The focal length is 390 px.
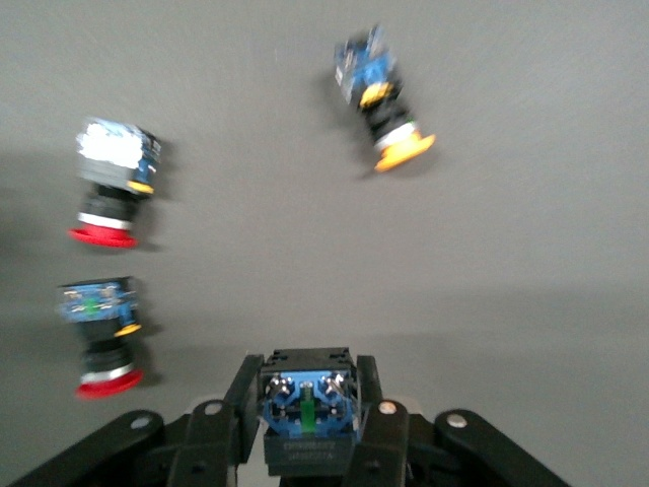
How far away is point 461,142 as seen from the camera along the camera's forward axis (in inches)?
10.63

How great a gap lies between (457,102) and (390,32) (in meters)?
0.065

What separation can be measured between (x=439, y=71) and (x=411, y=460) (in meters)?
0.243

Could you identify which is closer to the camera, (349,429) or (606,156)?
(349,429)

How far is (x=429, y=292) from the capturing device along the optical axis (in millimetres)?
282

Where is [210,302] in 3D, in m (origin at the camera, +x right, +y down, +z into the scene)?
(-0.084, 0.041, 0.281)

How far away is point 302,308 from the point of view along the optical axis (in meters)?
0.282

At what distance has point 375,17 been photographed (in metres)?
0.260

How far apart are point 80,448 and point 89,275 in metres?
0.210

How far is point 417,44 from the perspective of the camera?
262 mm

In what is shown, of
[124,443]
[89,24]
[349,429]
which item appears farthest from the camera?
[89,24]

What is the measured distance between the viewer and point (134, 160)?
246 mm

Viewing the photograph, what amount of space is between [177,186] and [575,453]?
355 mm

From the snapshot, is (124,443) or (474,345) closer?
(124,443)

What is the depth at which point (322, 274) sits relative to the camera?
279 mm

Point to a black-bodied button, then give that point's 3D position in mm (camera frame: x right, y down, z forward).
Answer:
[307,411], at (-7, 58, 137)

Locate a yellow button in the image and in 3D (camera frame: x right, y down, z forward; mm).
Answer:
(406, 151), at (49, -58, 242)

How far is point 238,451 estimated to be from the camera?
4.85 inches

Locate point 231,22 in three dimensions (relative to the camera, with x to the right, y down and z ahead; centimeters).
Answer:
(-6.4, -14.8, 26.0)
